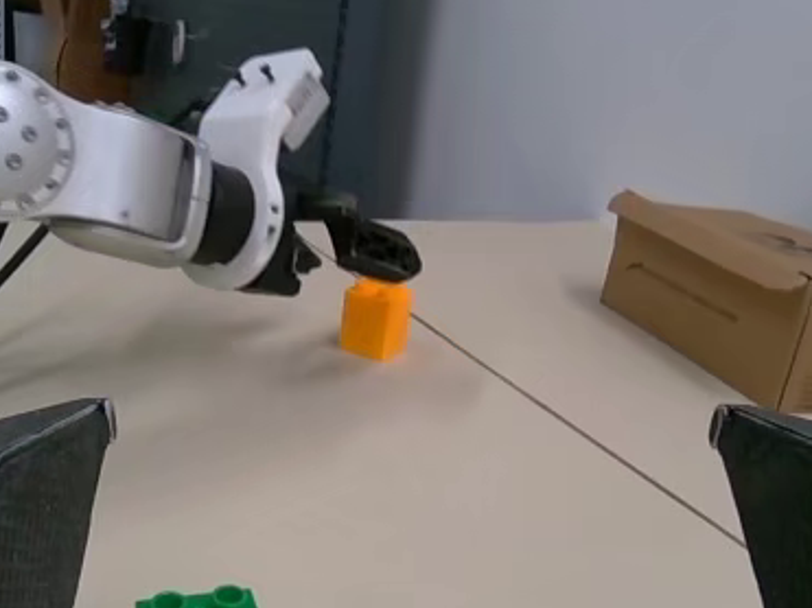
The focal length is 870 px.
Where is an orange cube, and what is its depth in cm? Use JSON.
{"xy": [375, 333], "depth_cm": 49.0}
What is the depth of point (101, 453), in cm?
10.0
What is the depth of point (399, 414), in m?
0.428
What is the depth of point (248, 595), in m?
0.227
